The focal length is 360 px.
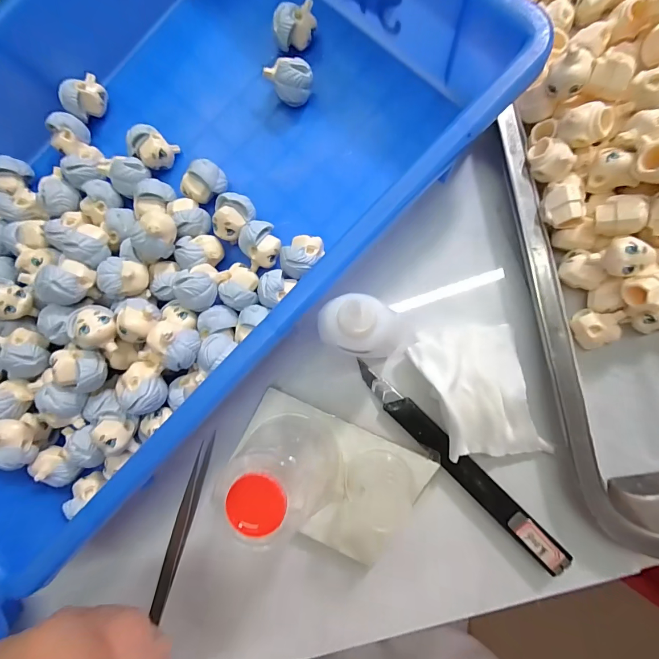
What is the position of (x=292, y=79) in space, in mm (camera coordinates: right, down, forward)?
(-22, -150, 215)

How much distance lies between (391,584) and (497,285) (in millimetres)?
186

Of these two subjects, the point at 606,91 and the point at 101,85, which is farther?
the point at 101,85

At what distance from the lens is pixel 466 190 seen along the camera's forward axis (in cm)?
22.0

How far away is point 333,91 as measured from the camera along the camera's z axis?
0.235 metres

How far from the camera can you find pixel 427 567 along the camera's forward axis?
0.681 feet

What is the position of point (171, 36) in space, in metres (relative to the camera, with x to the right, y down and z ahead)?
(-0.113, -0.210, 0.256)

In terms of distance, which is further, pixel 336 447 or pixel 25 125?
pixel 25 125

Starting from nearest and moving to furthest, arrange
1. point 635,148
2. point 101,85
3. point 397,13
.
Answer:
1. point 635,148
2. point 397,13
3. point 101,85

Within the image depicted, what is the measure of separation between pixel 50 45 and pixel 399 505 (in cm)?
34.6

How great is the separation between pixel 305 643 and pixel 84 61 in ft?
1.283

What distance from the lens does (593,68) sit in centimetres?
18.1

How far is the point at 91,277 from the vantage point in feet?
0.664

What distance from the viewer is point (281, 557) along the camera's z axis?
21.4cm

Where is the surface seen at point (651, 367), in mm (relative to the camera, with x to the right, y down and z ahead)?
(179, 21, 198)

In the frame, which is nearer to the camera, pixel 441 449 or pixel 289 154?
pixel 441 449

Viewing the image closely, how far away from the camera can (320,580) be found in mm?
212

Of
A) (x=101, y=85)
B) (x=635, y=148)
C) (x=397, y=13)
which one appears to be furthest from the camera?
(x=101, y=85)

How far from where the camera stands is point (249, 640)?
0.691 ft

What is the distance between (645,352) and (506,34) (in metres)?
0.181

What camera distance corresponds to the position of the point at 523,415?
0.196 metres

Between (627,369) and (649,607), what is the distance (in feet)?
2.089

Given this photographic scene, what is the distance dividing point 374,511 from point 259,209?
0.643 ft
